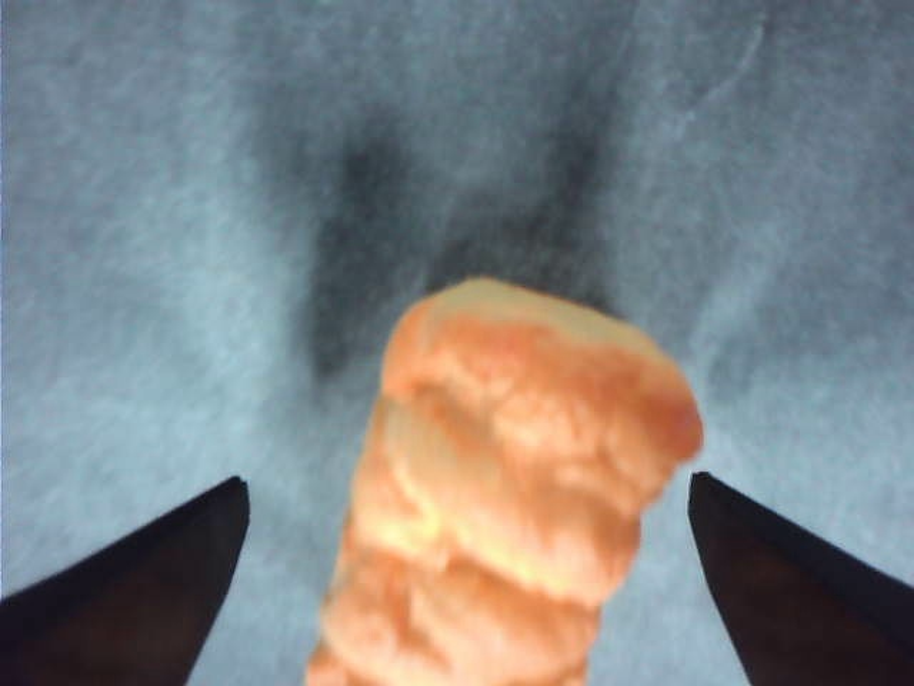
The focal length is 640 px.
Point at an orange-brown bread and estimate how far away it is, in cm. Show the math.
Pixel: (514, 473)
Opposite edges: (354, 471), (638, 543)
Span in the image = √((638 - 354)² + (543 - 471)²) = 293 px
Real span ≈ 5.2 cm
Depth = focal length · real span / span in the image = 640 · 5.2 / 293 = 11.4 cm
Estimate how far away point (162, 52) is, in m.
0.121
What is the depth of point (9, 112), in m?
0.125
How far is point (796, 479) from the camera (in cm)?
14.8
